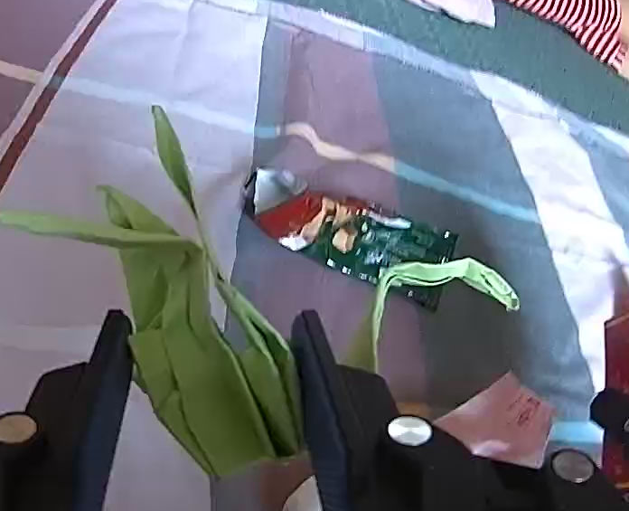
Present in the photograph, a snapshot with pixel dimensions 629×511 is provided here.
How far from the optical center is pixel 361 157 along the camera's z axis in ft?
1.383

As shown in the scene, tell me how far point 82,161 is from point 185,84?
123 millimetres

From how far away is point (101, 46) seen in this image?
390mm

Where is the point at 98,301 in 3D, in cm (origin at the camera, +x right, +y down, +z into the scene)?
(-10.4, 2.4, 25.7)

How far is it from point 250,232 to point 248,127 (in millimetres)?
103

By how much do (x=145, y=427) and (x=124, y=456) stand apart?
17 mm

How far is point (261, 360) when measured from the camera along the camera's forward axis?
0.114 meters

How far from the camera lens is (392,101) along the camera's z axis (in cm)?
50.1

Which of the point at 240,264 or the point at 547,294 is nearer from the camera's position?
the point at 240,264

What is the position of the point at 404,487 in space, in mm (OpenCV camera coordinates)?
(14, 33, 75)

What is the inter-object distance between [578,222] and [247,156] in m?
0.334

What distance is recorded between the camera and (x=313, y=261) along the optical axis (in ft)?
1.090

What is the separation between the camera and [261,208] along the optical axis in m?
0.306

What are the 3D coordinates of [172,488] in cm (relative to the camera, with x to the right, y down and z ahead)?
(-5.6, 10.0, 21.6)

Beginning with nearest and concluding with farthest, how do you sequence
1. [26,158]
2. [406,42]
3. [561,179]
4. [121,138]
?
[26,158]
[121,138]
[561,179]
[406,42]

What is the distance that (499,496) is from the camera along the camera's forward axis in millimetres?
75

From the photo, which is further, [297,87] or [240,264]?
[297,87]

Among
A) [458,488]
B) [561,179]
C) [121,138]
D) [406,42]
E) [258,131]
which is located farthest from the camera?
[406,42]

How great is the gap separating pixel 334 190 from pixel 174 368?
0.283 m

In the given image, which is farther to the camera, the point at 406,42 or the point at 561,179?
the point at 406,42

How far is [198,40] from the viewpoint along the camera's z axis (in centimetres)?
44.7

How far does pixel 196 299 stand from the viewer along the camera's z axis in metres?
0.119

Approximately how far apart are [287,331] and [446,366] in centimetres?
10.1
